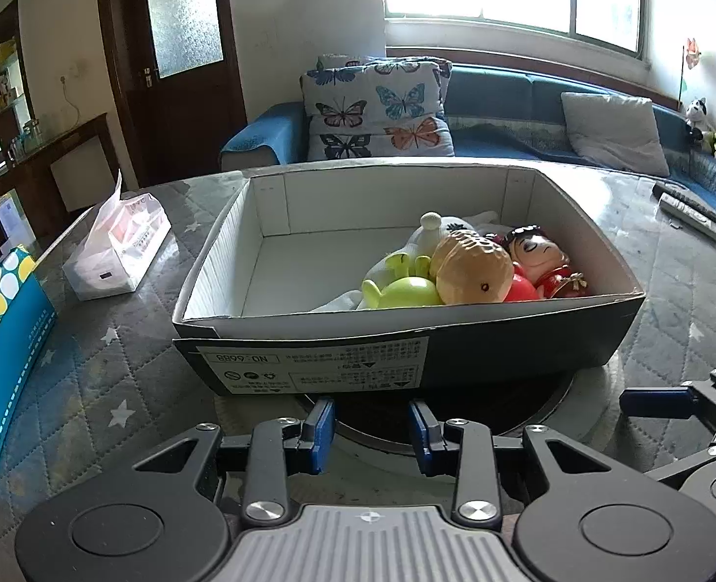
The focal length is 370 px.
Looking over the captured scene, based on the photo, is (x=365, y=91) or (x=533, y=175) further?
(x=365, y=91)

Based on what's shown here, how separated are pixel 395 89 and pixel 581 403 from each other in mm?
1479

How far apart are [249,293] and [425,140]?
4.307 feet

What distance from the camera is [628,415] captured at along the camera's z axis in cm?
17.4

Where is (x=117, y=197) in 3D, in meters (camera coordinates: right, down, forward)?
(-0.264, -0.107, 0.330)

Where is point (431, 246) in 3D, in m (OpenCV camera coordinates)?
(0.052, -0.032, 0.253)

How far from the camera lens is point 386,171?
0.314 meters

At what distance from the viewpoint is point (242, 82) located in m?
1.826

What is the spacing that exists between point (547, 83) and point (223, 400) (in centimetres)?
199.1

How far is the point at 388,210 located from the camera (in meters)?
0.337

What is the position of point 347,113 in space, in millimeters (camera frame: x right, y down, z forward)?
(-48, -747, 1407)

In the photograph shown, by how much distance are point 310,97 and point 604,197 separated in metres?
1.369

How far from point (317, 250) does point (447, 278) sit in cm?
16.2

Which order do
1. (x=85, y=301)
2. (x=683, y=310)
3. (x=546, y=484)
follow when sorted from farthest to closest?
(x=85, y=301)
(x=683, y=310)
(x=546, y=484)

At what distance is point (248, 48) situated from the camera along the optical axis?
5.577 ft

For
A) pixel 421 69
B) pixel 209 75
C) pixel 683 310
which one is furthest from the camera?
pixel 209 75

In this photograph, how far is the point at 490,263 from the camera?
181 mm

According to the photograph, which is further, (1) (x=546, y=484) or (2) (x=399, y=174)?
(2) (x=399, y=174)

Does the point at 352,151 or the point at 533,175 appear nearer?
the point at 533,175

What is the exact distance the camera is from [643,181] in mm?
482

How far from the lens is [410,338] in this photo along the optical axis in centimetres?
16.9

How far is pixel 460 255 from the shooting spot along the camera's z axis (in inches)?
7.39

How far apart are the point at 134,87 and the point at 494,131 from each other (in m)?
2.276
